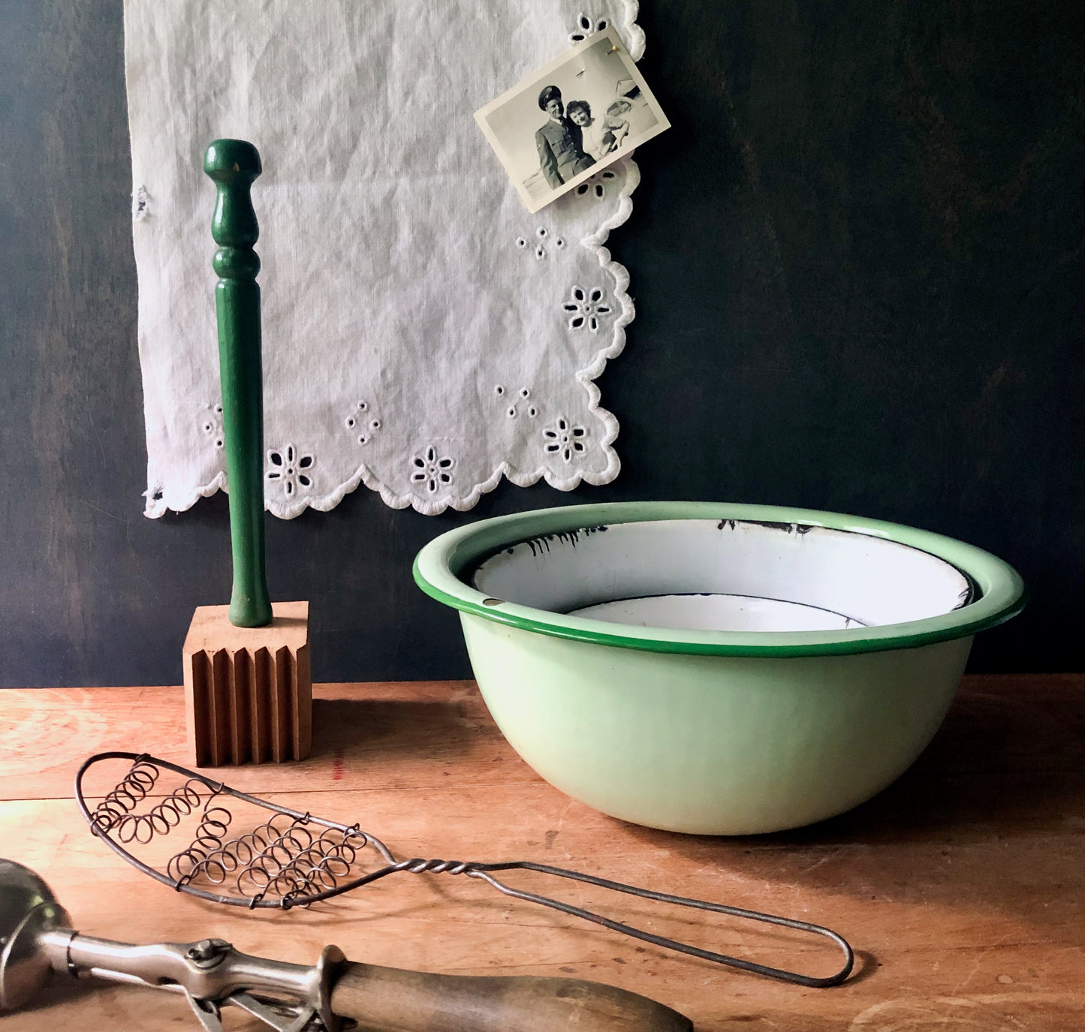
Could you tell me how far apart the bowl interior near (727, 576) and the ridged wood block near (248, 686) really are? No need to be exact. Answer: Around 22 centimetres, point to point.
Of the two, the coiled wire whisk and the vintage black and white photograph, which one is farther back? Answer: The vintage black and white photograph is deeper.
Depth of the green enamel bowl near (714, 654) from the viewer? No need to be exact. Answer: It's roughly 49 centimetres from the lens.
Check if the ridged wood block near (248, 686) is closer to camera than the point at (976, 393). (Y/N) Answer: Y
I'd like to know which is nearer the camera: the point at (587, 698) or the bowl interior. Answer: The point at (587, 698) sits closer.
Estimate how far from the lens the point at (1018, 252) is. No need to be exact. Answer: 72 centimetres, roughly.
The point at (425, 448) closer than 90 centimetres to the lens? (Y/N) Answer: Y
